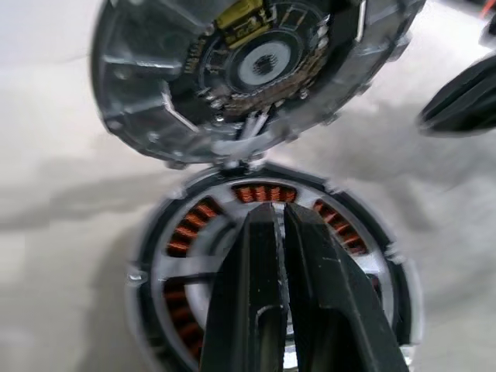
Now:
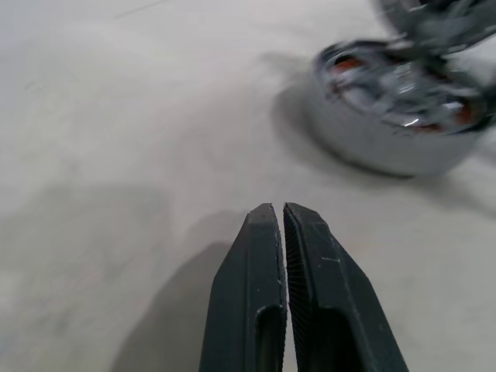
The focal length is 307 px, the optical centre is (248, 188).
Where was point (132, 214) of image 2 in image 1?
out of view
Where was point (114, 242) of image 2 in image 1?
out of view
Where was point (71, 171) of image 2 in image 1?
out of view
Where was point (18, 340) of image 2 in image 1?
out of view
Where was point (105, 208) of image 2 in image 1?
out of view
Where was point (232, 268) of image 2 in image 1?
on the gripper
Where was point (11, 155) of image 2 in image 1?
out of view
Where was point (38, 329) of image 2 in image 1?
out of view
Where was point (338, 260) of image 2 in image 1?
on the gripper
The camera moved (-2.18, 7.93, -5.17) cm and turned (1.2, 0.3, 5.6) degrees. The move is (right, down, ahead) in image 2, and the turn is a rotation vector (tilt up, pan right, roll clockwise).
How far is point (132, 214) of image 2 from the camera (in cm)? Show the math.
Same point in image 1: out of view, so can't triangulate
Depth by eye ≈ 12.7 cm
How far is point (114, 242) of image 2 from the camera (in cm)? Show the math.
Same point in image 1: out of view, so can't triangulate
Depth by eye ≈ 11.8 cm
